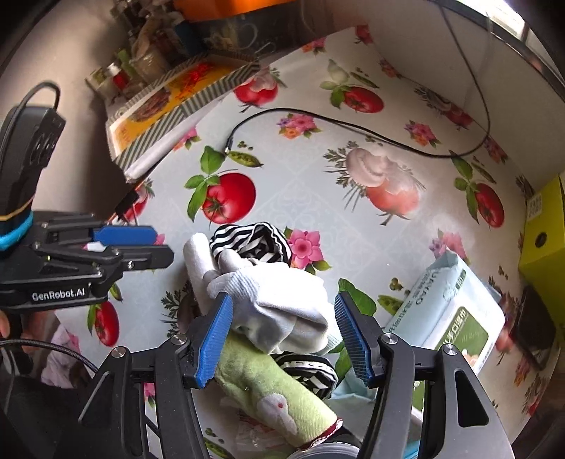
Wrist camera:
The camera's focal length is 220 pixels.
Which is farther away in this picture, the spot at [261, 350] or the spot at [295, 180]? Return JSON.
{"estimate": "spot at [295, 180]"}
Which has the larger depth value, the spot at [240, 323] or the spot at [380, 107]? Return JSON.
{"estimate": "spot at [380, 107]"}
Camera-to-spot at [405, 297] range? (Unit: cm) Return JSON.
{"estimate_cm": 18.2}
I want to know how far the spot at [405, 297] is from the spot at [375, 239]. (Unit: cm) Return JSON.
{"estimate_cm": 6.6}
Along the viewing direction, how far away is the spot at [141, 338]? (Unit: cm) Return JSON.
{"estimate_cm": 20.6}
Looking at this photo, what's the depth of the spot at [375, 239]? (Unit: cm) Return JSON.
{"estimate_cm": 20.5}
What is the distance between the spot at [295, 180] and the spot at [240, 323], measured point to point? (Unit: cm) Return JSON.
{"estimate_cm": 16.6}
